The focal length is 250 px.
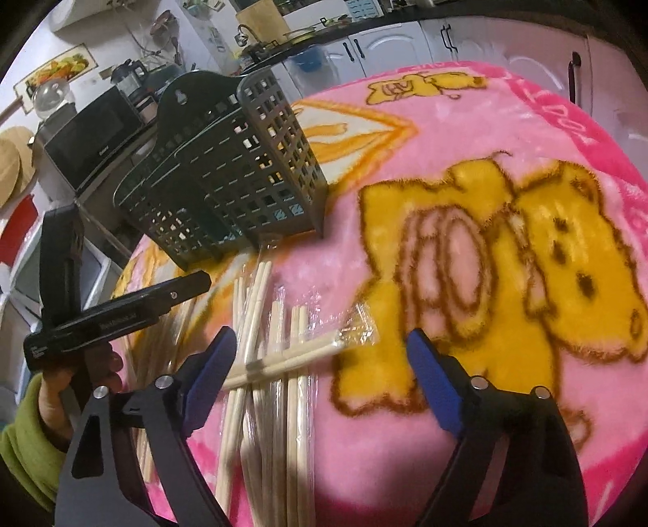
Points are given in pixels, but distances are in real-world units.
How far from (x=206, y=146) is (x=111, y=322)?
12.6 cm

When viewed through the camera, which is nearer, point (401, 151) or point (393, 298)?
point (393, 298)

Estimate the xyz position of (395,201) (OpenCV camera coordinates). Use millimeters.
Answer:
(54, -47, 171)

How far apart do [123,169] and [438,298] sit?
1535 millimetres

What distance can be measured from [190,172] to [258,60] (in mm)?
1589

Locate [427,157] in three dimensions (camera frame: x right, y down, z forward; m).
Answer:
(0.091, -0.094, 0.186)

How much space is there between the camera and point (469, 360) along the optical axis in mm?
94

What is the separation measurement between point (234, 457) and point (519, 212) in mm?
228

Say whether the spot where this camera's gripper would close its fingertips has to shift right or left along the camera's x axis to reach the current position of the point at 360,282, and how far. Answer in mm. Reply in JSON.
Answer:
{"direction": "right", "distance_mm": 22}

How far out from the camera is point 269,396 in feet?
0.39

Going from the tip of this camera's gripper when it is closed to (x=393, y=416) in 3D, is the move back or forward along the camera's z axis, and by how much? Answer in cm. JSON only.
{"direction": "back", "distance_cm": 3.5}

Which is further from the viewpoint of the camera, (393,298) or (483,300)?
(393,298)

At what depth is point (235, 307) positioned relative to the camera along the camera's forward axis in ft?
0.57

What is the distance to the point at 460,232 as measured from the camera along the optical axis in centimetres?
13.5

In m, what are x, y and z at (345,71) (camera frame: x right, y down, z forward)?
(0.135, -1.102, 1.084)

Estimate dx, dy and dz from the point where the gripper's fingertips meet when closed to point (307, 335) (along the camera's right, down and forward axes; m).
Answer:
(-0.009, 0.003, 0.009)

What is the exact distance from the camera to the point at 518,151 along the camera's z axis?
145 mm

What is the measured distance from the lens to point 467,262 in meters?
0.12

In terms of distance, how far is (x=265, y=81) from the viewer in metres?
0.13

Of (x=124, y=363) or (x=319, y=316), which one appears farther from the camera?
(x=124, y=363)

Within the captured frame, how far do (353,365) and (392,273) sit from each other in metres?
0.06

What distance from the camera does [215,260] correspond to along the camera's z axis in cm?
22.8

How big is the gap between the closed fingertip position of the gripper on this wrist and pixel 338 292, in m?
0.03

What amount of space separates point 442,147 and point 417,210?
0.09 meters

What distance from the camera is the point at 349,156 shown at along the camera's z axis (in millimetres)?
237

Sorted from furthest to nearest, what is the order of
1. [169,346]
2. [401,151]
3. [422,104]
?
[422,104], [401,151], [169,346]

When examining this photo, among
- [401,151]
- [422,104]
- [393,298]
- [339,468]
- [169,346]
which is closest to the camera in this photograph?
[339,468]
